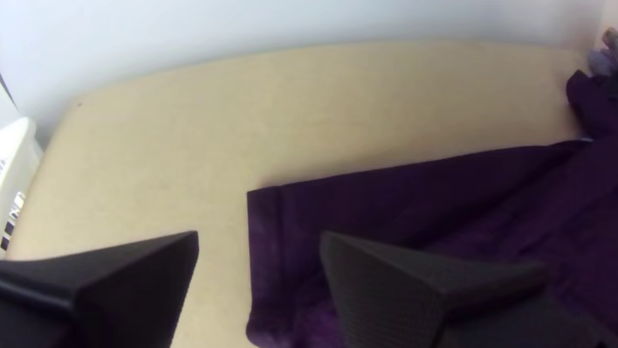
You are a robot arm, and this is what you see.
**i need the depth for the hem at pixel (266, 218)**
From the lens, the hem at pixel (266, 218) is about 0.197 m away.

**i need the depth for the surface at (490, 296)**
From the lens, the surface at (490, 296) is about 0.045 m away.

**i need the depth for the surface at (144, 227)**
From the lens, the surface at (144, 227) is about 0.204 m away.

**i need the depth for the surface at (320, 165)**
From the lens, the surface at (320, 165) is about 0.241 m away.

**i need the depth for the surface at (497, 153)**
From the lens, the surface at (497, 153) is about 0.217 m away.

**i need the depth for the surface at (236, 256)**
From the lens, the surface at (236, 256) is about 0.192 m away.

